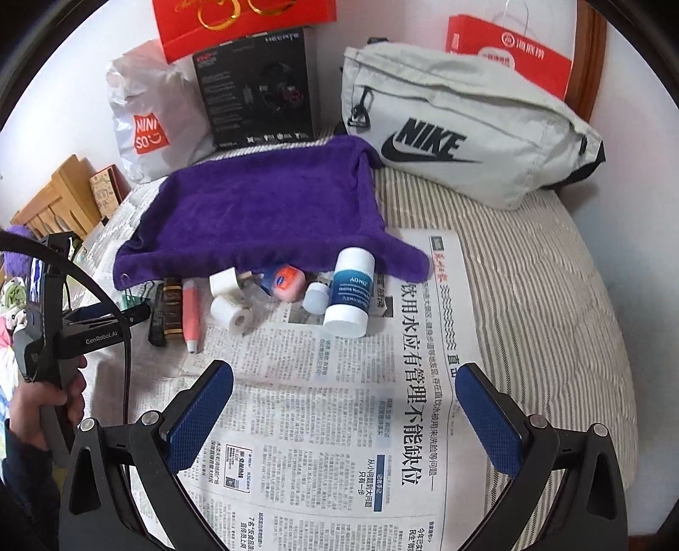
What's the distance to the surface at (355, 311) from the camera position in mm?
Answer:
207
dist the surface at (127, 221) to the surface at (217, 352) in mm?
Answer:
374
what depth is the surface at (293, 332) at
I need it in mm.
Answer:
230
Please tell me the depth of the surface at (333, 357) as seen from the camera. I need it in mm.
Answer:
215
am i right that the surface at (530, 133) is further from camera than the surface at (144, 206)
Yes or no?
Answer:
no
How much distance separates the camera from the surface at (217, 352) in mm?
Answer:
218
